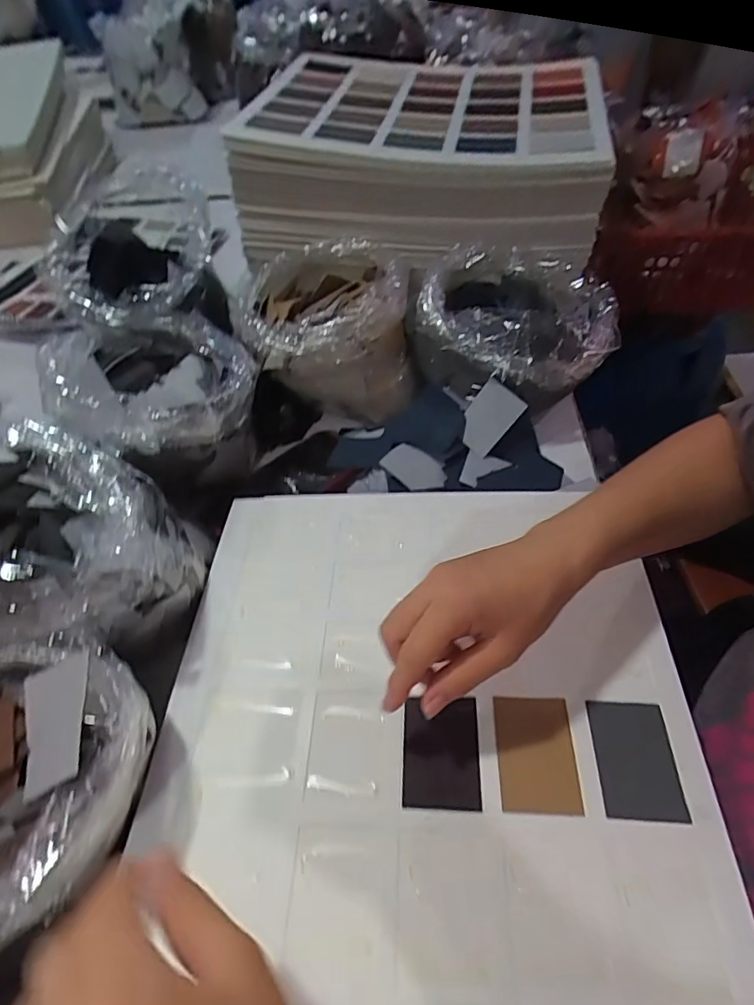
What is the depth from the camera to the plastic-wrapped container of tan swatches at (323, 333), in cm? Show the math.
Edge pixels: (361, 239), (361, 426)
Actual size parallel to the image plane ≈ 22.3 cm
Size in the image = 426 - 239 = 187 px
Focal length ≈ 530 px
Depth = focal length * actual size / size in the image = 530 * 22.3 / 187 = 63.2 cm
